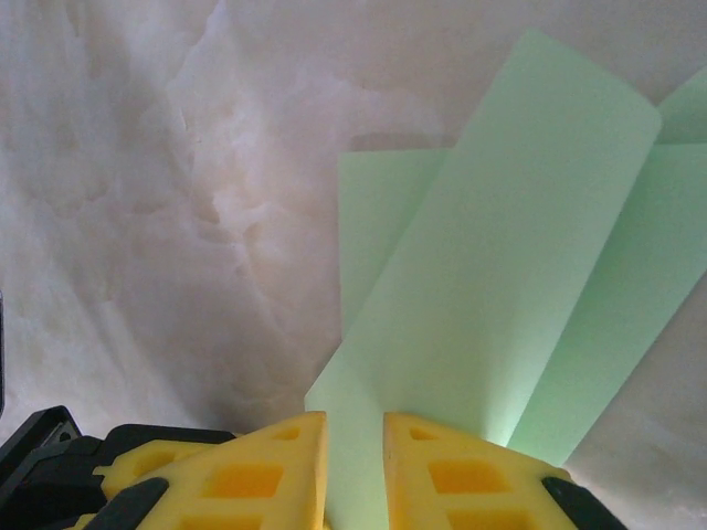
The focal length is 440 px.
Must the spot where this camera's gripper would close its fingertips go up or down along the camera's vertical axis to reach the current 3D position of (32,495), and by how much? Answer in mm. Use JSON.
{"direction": "down", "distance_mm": 26}

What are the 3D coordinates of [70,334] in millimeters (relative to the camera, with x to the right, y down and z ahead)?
(-147, 33, 223)

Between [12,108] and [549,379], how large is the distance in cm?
26.4

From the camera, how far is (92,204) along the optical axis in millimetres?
185

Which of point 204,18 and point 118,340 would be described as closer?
point 204,18

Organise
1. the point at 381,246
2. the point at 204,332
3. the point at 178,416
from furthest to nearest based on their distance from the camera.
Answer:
1. the point at 178,416
2. the point at 204,332
3. the point at 381,246

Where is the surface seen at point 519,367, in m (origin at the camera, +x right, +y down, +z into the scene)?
(0.033, 0.019, 0.086)

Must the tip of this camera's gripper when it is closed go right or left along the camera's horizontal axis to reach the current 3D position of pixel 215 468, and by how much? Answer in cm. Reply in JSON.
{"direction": "left", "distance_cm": 2.2}

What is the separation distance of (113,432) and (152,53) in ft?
0.406

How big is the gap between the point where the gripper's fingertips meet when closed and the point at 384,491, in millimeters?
26

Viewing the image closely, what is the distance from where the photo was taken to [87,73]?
168 mm

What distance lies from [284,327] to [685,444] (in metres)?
0.098

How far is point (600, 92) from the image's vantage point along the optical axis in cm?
7.2

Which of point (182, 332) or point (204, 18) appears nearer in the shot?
point (204, 18)

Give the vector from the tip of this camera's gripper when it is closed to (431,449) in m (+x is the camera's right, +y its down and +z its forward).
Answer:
(0.012, -0.005, -0.021)

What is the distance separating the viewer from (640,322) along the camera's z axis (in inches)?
3.07

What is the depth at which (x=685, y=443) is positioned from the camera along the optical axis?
0.078 metres

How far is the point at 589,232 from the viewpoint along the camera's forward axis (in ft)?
0.252

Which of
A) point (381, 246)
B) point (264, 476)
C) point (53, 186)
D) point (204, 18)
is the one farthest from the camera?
point (53, 186)

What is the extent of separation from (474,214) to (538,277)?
0.017m

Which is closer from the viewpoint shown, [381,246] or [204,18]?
[381,246]

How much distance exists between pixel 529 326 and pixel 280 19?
0.317ft

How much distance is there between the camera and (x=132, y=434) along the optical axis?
0.135m

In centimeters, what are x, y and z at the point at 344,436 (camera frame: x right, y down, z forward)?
(-0.3, 4.5, 11.7)

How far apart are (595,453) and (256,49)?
0.416 feet

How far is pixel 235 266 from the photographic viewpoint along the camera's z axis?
139 millimetres

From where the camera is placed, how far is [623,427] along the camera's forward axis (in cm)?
8.3
